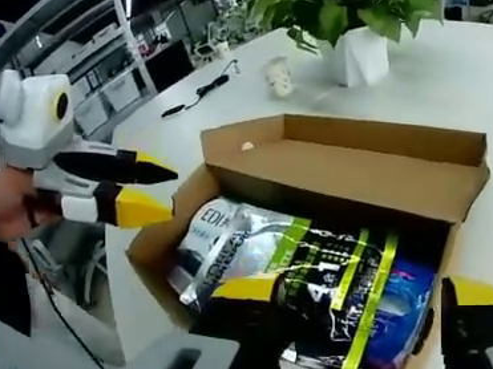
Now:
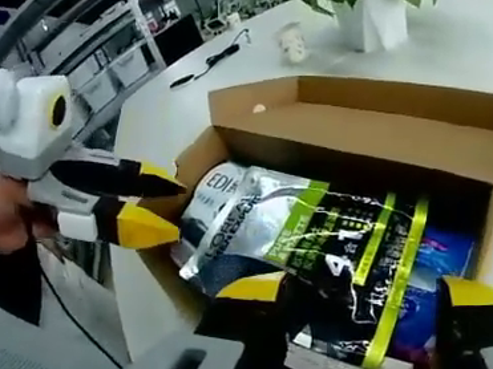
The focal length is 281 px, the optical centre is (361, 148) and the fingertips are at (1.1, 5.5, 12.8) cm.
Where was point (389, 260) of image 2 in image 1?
[362, 288]
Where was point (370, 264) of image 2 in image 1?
[345, 292]
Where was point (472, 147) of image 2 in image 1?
[441, 185]
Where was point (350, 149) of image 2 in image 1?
[329, 192]
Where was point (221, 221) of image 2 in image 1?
[216, 253]
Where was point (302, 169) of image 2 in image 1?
[287, 207]
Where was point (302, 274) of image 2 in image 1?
[288, 300]
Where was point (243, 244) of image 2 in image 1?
[236, 274]
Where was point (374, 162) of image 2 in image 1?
[350, 204]
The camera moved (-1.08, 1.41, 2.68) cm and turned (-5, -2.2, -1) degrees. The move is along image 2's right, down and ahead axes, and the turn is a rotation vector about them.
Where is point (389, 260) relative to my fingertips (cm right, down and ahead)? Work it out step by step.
In image 1: (362, 288)
Lens distortion: too large to triangulate
Estimated depth ≈ 15.6 cm
Right of the camera ≈ 1.6 cm
Down from the camera ≈ 6.6 cm
Offset = (right, down, depth) - fingertips = (1.6, 6.6, 15.6) - (1.1, 5.5, 12.8) = (0.5, 1.1, 2.8) cm
Between the fingers? no
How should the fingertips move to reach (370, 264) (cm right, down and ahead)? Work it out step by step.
In image 1: (345, 292)
Lens distortion: too large to triangulate
Estimated depth ≈ 15.6 cm
Right of the camera ≈ 0.5 cm
Down from the camera ≈ 6.9 cm
Offset = (right, down, depth) - fingertips = (0.5, 6.9, 15.6) - (1.1, 5.5, 12.8) = (-0.6, 1.4, 2.8) cm
Between the fingers? no
